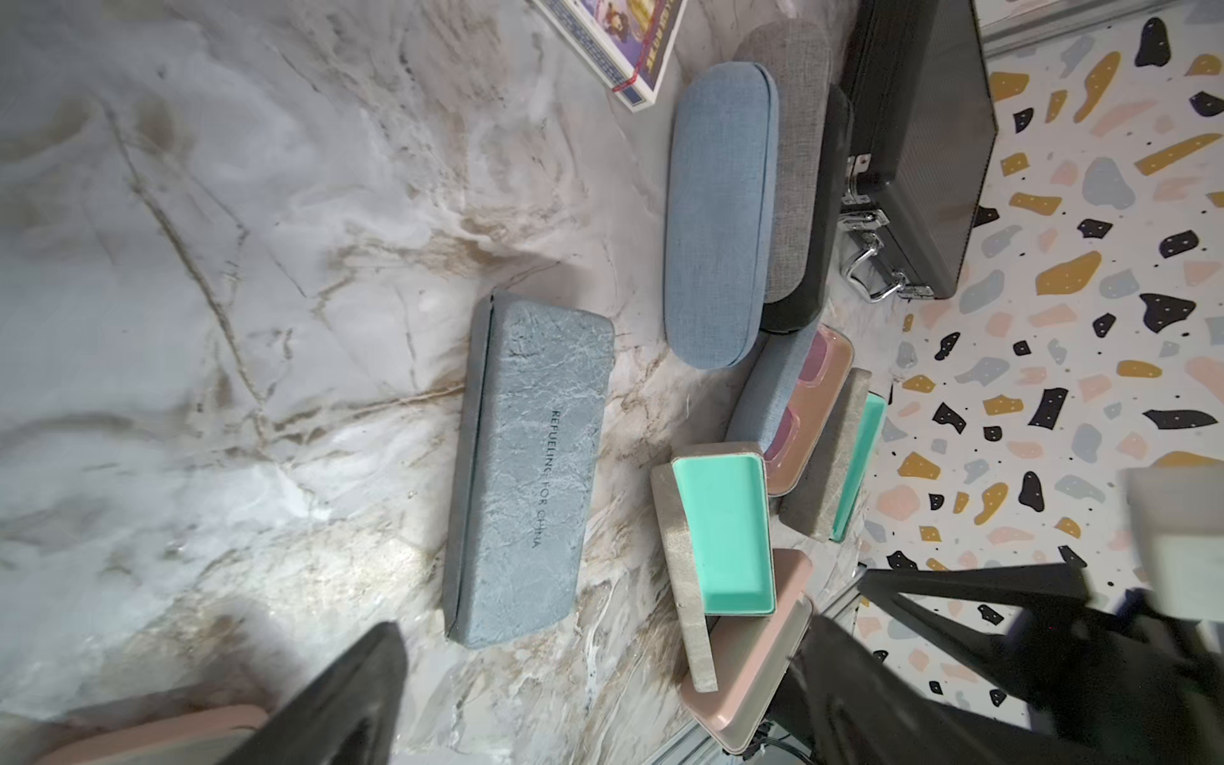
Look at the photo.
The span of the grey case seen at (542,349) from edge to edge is 6.8 cm.
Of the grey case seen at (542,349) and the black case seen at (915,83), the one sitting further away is the black case.
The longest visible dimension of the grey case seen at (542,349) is 15.4 cm.
